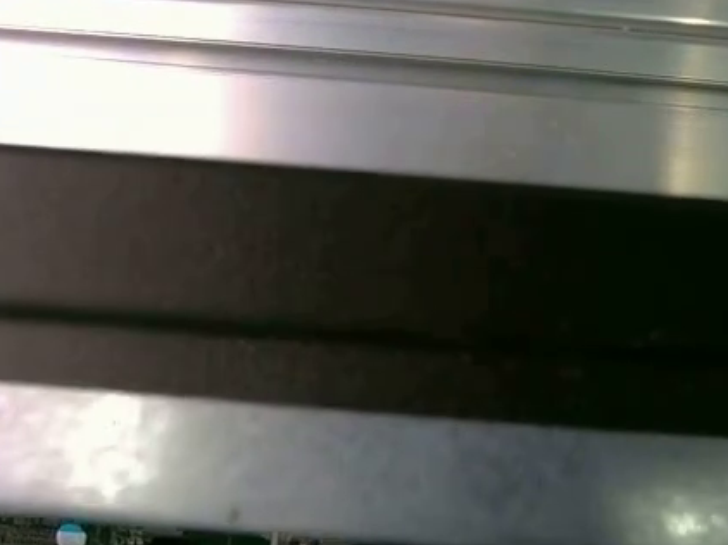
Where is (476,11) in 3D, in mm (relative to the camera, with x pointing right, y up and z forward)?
(34, 80, 202)

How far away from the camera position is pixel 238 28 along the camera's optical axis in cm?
20.7

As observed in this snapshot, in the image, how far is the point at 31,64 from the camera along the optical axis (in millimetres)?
213

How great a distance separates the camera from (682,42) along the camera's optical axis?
196 mm

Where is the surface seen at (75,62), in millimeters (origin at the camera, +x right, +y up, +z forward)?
(-87, 64, 212)

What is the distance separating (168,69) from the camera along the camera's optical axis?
0.692 ft

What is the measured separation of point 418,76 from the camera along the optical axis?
0.206m

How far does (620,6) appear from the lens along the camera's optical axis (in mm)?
196

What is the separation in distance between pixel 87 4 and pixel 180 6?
0.092 ft

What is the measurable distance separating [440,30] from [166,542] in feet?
0.536

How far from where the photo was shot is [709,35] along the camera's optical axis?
0.195m

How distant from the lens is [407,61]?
206 millimetres

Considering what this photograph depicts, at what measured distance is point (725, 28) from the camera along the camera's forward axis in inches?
7.62

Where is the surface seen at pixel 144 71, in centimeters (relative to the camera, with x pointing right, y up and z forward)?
(-6.6, 6.1, 21.1)
